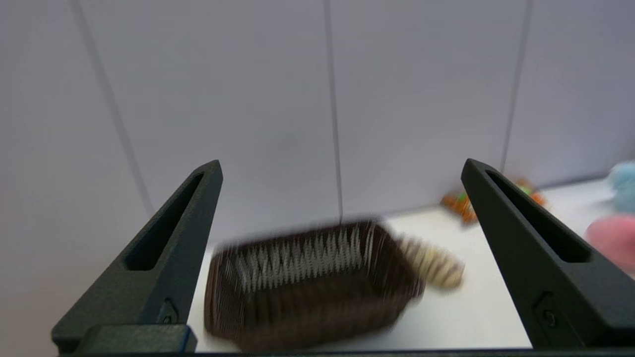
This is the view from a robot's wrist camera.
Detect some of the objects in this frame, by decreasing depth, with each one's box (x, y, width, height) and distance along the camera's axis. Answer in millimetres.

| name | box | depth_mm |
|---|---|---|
| orange plush toy | [441, 179, 105, 45] | 745 |
| dark brown basket | [204, 221, 220, 131] | 575 |
| beige striped plush toy | [399, 238, 65, 51] | 555 |

